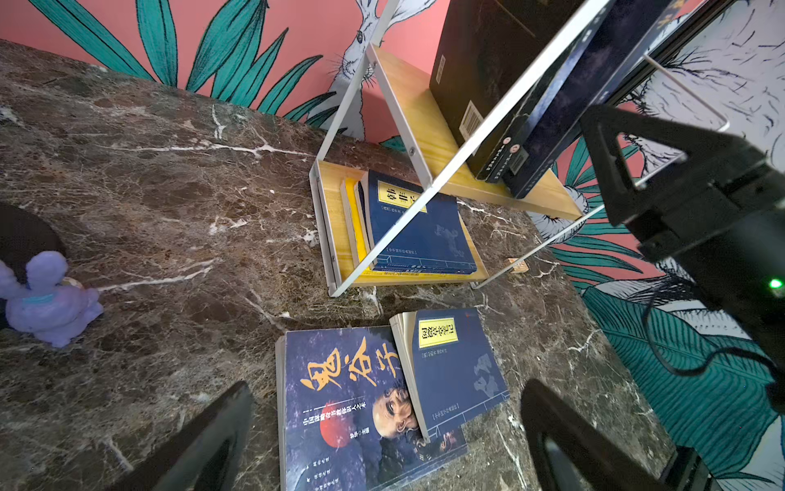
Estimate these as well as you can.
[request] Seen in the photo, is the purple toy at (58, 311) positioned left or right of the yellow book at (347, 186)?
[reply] Left
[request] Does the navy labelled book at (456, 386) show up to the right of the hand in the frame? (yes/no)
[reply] Yes
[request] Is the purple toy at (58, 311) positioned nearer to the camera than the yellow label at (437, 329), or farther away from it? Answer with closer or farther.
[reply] Closer
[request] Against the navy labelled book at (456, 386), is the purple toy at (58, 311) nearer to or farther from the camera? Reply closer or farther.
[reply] Closer
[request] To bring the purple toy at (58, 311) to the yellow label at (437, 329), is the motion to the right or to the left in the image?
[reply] Right
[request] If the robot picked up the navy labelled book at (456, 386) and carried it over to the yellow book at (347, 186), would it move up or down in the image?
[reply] Up
